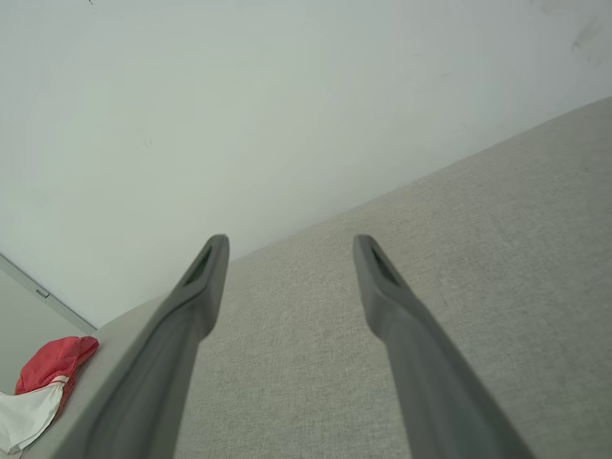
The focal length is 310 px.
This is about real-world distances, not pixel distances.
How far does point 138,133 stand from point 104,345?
42.8cm

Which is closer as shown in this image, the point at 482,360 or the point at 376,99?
the point at 482,360

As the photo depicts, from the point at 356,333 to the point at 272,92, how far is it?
460mm

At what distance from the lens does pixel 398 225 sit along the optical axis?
37.0cm

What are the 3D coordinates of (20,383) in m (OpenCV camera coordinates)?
(-0.474, 0.257, 0.468)

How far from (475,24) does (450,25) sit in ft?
0.127

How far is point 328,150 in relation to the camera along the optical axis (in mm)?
613

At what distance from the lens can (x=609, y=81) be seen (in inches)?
20.30

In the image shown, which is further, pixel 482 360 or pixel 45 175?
pixel 45 175

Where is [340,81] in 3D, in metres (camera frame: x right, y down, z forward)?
(0.060, -0.261, 0.546)

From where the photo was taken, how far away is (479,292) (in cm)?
24.9

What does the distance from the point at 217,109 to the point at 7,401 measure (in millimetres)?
603

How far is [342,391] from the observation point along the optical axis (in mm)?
241

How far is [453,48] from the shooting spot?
509mm

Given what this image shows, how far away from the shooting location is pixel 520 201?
0.302m

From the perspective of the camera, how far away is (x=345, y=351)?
266mm
